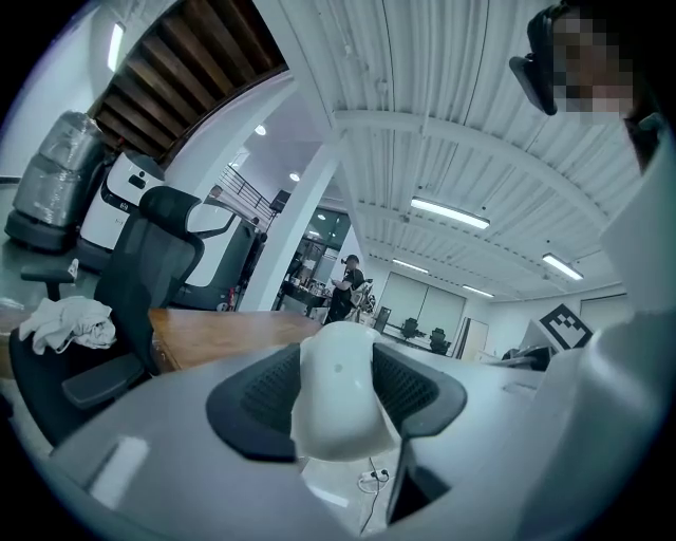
**Question:** Estimate the camera's range to the point at <303, 247>.
**Answer:** approx. 7.48 m

**Question:** Camera-wise, the point at <274, 273> or the point at <348, 252>, which is closer?
**Answer:** the point at <274, 273>

**Question:** For this photo, is the point at <470, 350> or the point at <398, 208> closer to the camera?
**Answer:** the point at <398, 208>

